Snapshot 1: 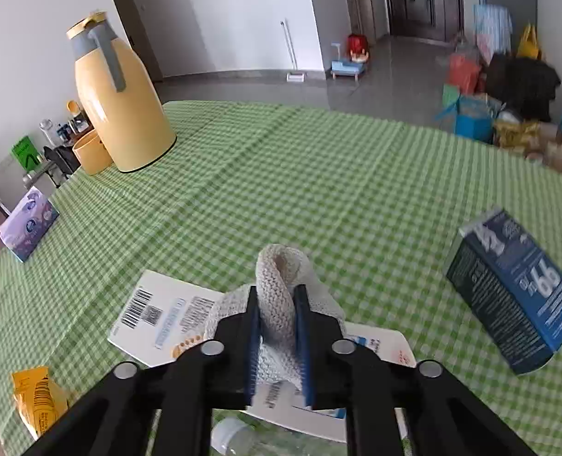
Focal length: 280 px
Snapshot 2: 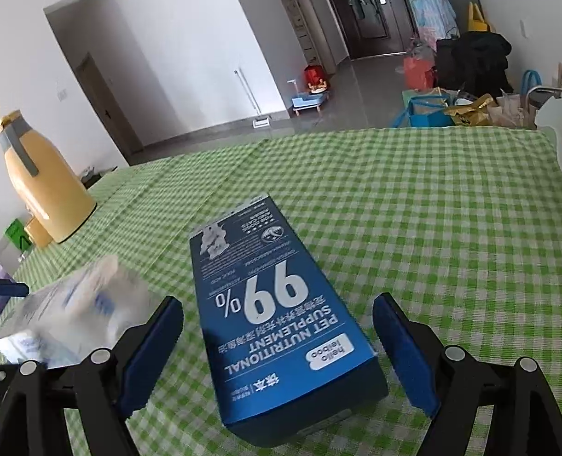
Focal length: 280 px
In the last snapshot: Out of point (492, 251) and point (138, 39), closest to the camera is point (492, 251).
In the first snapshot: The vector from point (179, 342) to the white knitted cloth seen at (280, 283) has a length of 4.2 in.
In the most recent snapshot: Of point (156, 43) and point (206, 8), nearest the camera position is point (206, 8).
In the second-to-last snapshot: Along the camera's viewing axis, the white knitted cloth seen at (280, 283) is 4.4 in out.
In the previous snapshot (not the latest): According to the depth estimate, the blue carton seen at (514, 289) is 5.9 in from the camera.
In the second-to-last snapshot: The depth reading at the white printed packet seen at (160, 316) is 7.4 in.
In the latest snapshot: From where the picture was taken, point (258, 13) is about 84.0 in away.
